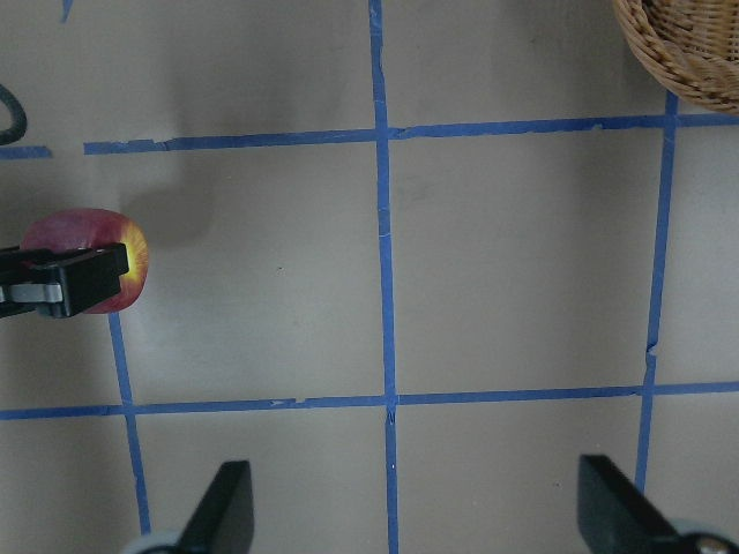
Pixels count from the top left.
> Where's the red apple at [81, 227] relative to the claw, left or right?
It's left for the red apple at [81, 227].
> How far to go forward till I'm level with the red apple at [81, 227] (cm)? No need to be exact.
About 21 cm along the axis.
